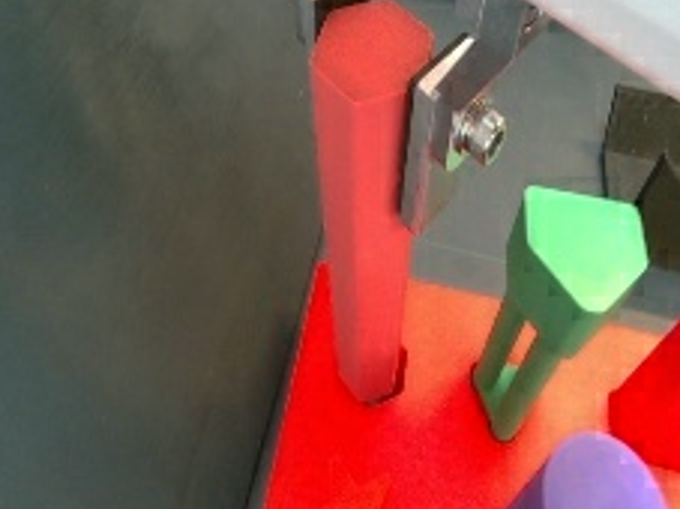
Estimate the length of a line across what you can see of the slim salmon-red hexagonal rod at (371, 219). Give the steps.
True span ≈ 14.6 cm
Edge pixels: (371, 4), (371, 399)
Span in pixels = 399 − 4 = 395 px
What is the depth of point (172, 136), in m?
0.261
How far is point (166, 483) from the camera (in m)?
0.225
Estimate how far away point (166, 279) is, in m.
0.244
